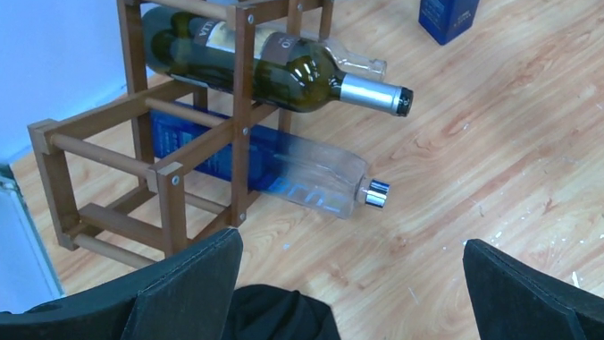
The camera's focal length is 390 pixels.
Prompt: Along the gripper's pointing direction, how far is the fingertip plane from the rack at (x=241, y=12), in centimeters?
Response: 23.7 centimeters

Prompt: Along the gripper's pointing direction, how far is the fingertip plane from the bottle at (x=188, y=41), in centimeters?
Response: 28.3 centimeters

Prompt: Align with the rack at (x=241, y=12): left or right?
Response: left

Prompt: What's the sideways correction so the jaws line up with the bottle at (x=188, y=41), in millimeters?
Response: left by 171 millimeters

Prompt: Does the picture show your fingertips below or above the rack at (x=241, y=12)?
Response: below

